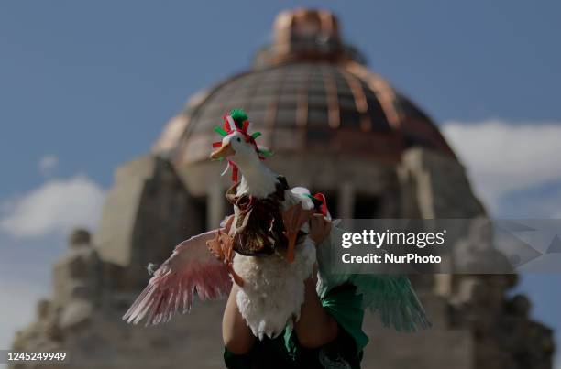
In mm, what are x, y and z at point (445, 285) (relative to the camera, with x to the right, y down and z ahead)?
(3785, 2307, 30844)

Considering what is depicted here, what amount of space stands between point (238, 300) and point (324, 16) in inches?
1466

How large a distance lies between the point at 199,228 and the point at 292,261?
1112 inches

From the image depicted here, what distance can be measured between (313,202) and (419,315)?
1.14m

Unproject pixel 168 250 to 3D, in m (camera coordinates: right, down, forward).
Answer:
(-2.86, 1.68, 34.31)

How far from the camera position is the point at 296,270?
8.27m

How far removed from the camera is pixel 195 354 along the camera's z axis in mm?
26375

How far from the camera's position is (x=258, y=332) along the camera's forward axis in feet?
27.1

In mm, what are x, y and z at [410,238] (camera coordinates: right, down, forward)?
(897, 374, 9320)

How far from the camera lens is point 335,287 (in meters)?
8.72

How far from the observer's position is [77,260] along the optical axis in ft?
96.9

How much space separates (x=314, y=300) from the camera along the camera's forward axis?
8375mm

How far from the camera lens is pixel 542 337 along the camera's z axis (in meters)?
31.0

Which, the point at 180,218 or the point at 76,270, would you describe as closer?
the point at 76,270

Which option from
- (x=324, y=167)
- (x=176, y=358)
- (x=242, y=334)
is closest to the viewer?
(x=242, y=334)

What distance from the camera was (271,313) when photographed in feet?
27.0

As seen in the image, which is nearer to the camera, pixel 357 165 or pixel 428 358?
pixel 428 358

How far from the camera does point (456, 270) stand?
2756 cm

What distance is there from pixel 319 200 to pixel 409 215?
27.0 m

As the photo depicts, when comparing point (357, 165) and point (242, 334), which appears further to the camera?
point (357, 165)

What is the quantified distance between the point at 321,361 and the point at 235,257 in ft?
2.83

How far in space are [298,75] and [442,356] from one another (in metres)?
14.5

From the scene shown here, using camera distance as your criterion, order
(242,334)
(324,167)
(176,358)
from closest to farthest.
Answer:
(242,334) → (176,358) → (324,167)
